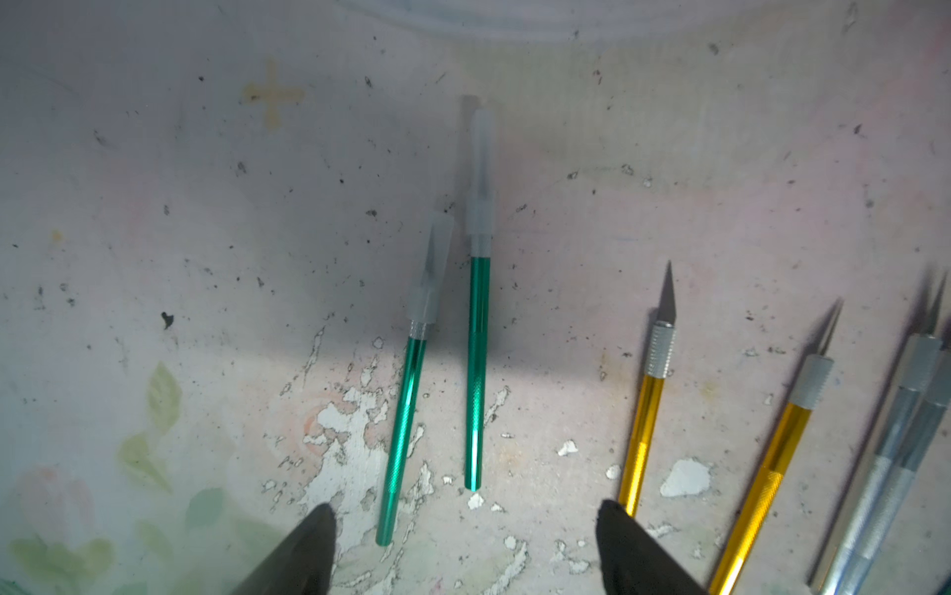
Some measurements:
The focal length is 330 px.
Q1. Please state the horizontal and vertical adjustment that aligns the gripper's axis with the cap located at column 482, row 175. Measure in cm.
A1. right by 0.6, up by 7.5

Q2. What is the remaining forward travel for the fingers to reach the cap located at column 482, row 175, in cm? Number only.
A2. 7.6

